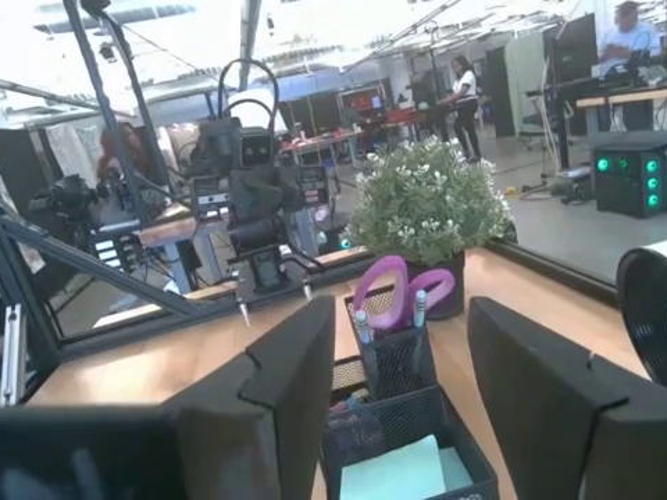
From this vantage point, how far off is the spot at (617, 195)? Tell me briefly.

The spot at (617, 195) has a depth from the camera of 309.4 cm.

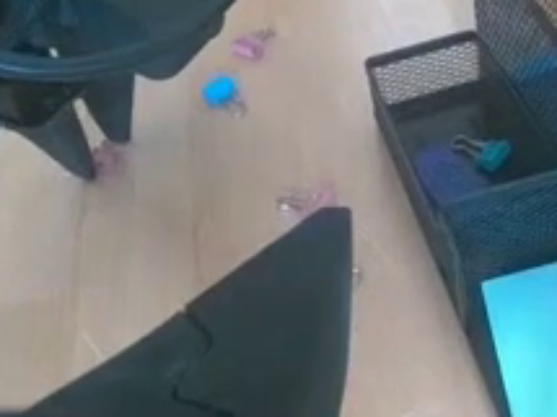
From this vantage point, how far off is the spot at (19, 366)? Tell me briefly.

The spot at (19, 366) has a depth from the camera of 34.5 cm.

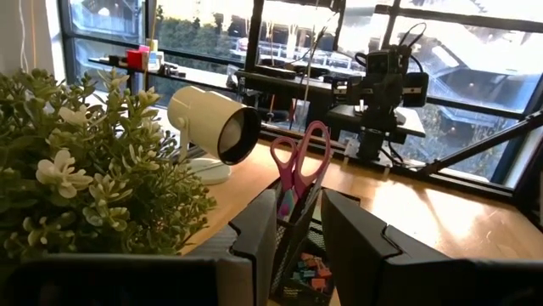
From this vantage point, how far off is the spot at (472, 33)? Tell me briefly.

The spot at (472, 33) has a depth from the camera of 262.2 cm.

